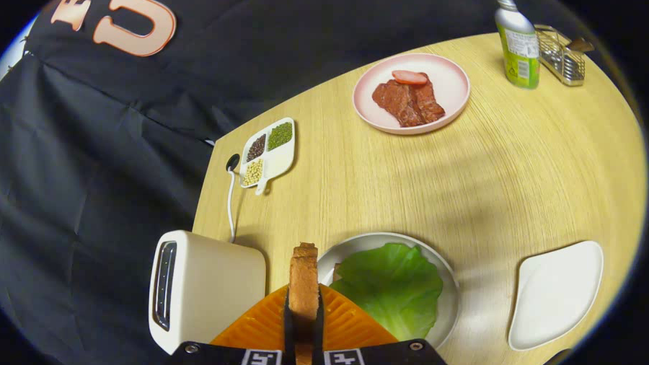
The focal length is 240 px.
- i need the depth for the pink plate at x=450, y=96
In m, please.
- About 0.32 metres.
- From the pink plate at x=450, y=96, how far is the cream toaster at x=205, y=288? In m, please.
- About 0.48 metres.
- Is the round plate at x=450, y=284 nearer the camera than the white divided dish at x=269, y=153, or is it the reverse?
- The round plate.
